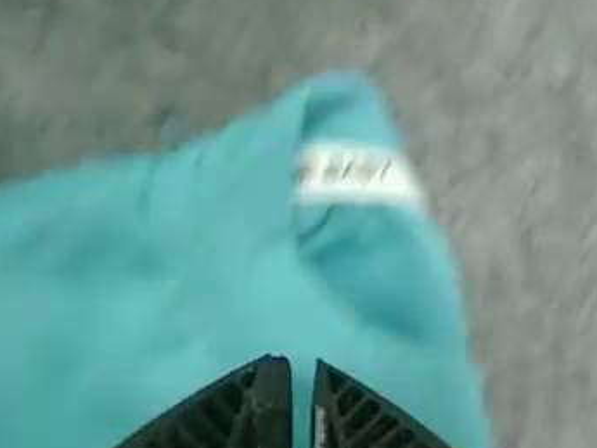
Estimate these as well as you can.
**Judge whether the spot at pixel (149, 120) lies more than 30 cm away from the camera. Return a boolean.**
false

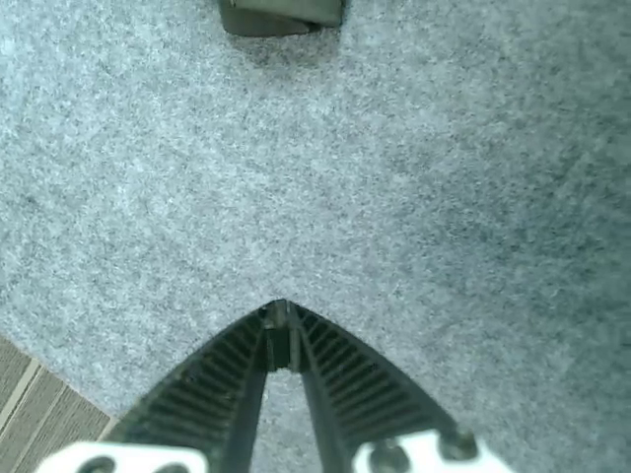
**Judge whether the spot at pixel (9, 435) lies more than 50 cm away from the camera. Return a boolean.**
true

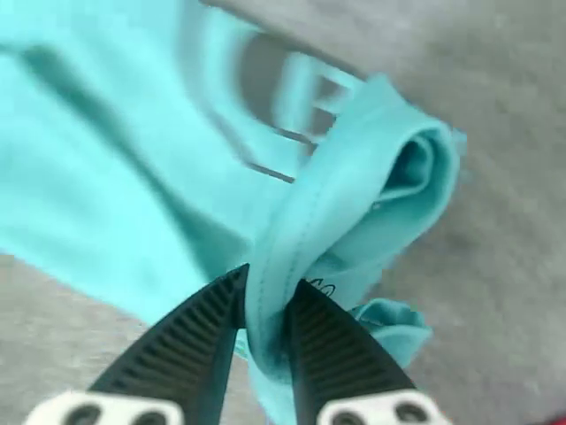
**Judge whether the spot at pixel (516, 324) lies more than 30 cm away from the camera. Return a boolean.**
false

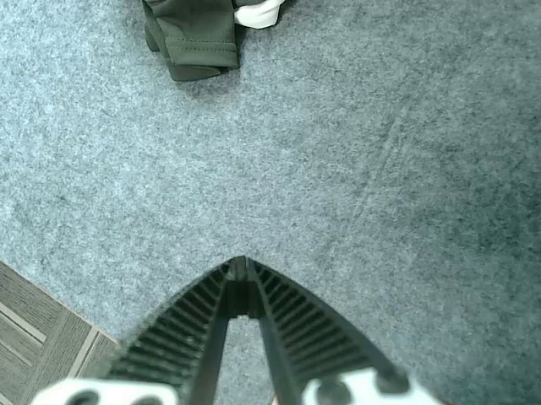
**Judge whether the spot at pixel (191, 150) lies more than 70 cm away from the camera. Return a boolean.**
false

